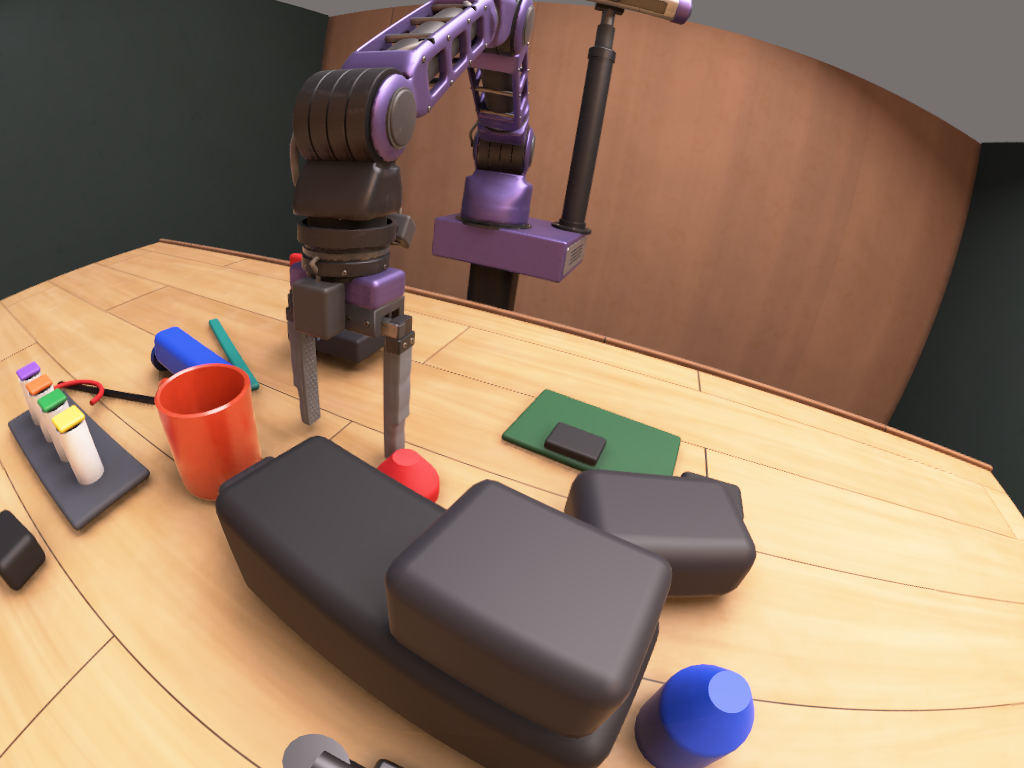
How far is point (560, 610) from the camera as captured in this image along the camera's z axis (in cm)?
12.7

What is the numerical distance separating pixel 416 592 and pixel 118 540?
27.4 cm

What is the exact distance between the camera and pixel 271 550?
0.172 metres

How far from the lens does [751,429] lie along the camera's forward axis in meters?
0.496

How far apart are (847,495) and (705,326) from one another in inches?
68.41

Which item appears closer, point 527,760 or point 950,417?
point 527,760

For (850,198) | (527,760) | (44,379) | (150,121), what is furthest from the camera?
(850,198)

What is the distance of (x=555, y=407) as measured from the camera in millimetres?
462

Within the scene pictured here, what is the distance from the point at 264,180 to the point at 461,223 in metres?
1.847

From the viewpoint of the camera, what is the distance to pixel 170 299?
0.593 metres

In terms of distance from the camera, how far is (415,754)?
0.544 ft

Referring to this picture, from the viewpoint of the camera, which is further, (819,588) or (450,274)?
(450,274)

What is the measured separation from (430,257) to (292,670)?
230.6 centimetres

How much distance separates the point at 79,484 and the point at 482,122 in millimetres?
743

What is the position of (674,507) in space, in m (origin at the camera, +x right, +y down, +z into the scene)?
(0.108, 0.082, 0.279)

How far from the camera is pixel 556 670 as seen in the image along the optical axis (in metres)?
0.111

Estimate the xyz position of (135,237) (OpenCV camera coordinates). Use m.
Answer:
(-1.599, -0.622, 1.365)

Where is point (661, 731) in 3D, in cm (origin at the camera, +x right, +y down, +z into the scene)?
(7.2, 16.8, 16.3)

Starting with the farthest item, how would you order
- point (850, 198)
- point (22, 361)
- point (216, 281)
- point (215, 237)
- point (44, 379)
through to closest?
point (215, 237)
point (850, 198)
point (216, 281)
point (22, 361)
point (44, 379)

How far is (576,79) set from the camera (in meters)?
1.694

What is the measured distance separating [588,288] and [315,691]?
2.085m

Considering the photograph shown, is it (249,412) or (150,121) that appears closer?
(249,412)

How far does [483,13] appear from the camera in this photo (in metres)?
0.318
